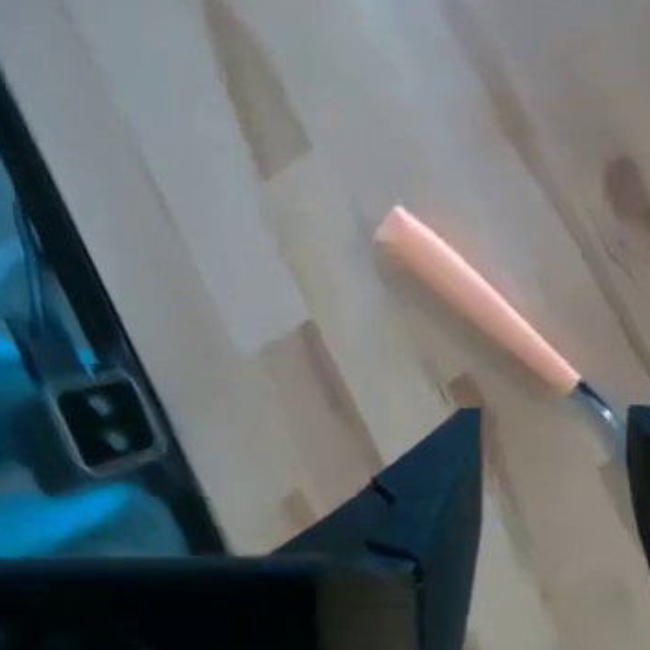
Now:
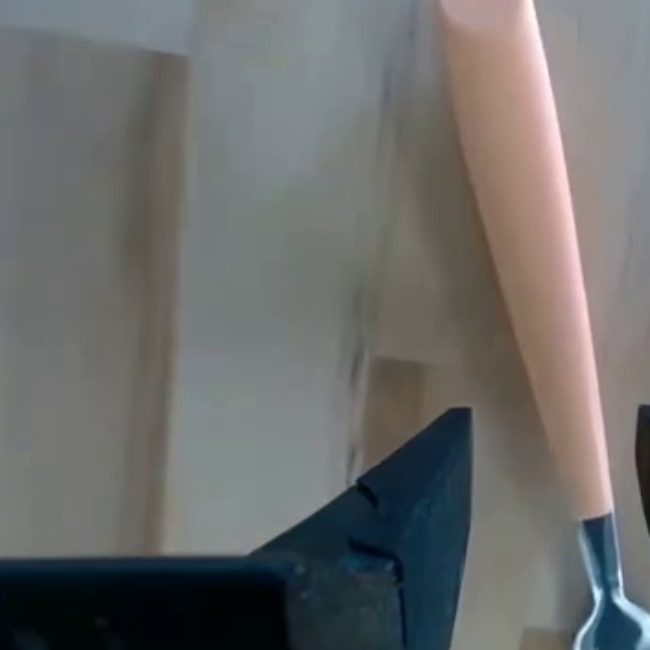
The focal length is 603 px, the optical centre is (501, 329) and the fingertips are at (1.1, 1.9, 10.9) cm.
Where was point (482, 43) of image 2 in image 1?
[398, 241]
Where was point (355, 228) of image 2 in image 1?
[404, 337]
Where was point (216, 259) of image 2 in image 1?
[363, 387]
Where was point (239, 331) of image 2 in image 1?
[388, 408]
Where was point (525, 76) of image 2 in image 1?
[422, 241]
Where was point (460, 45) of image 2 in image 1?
[391, 247]
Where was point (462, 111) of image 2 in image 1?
[410, 269]
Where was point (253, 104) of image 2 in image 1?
[343, 321]
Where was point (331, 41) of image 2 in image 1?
[354, 279]
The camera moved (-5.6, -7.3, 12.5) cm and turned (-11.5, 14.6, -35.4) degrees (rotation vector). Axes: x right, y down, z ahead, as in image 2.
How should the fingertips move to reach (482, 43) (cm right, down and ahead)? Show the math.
In image 1: (398, 241)
Lens distortion: small
With the camera's turn undone = (398, 241) rotated by (11.5, -14.6, 35.4) degrees = (349, 8)
Disparity in x = 349 - 482 = -133 px
Pixels from centre = 349 - 501 = -152 px
Depth = (focal length * move right - pixels from centre * move ahead) / disparity = (603 * (-5.6) - (-152) * 12.5) / (-133) = (-3376.8 - (-1900)) / (-133) = -1476.8 / (-133) = 11.1 cm
Right of the camera = (x - centre x) * depth / focal length = (482 - 501) * 11.1 / 603 = -0.3 cm
Down from the camera = (y - centre y) * depth / focal length = (43 - 329) * 11.1 / 603 = -5.3 cm
From the fingertips = (right, down, depth) - fingertips = (-0.3, -5.3, 11.1) - (1.1, 1.9, 10.9) = (-1.4, -7.2, 0.2) cm
Between the fingers? no
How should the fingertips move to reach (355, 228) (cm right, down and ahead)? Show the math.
In image 1: (404, 337)
Lens distortion: small
With the camera's turn undone = (404, 337) rotated by (11.5, -14.6, 35.4) degrees = (295, 104)
Disparity in y = 104 - 228 = -124 px
Pixels from centre = 104 - 329 = -225 px
Depth = (focal length * move down - pixels from centre * move ahead) / disparity = (603 * (-7.3) - (-225) * 12.5) / (-124) = (-4401.9 - (-2812.5)) / (-124) = -1589.4 / (-124) = 12.8 cm
Right of the camera = (x - centre x) * depth / focal length = (355 - 501) * 12.8 / 603 = -3.1 cm
Down from the camera = (y - centre y) * depth / focal length = (228 - 329) * 12.8 / 603 = -2.1 cm
From the fingertips = (right, down, depth) - fingertips = (-3.1, -2.1, 12.8) - (1.1, 1.9, 10.9) = (-4.2, -4.0, 1.9) cm
Between the fingers? no
